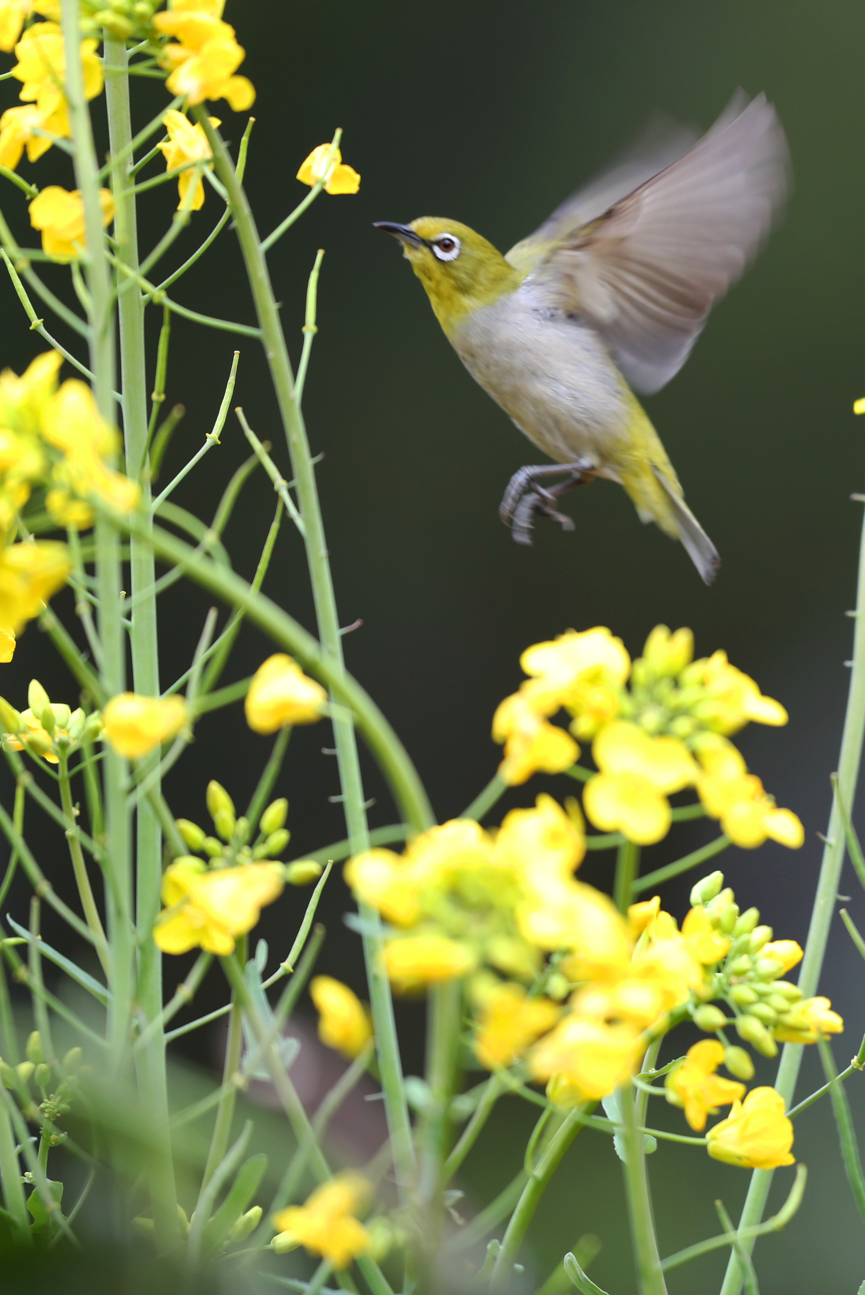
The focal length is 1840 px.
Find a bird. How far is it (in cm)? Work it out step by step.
Pixel: (609, 306)
Edge pixels: (500, 515), (737, 92)
Size in the image = sqrt((737 - 500)**2 + (515 - 92)**2) = 485 px
Real size ~ 10.6 cm
Depth = focal length * real size / size in the image = 1840 * 10.6 / 485 = 40.2 cm
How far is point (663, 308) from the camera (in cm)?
38.3
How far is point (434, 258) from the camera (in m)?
0.428
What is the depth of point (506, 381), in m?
0.413
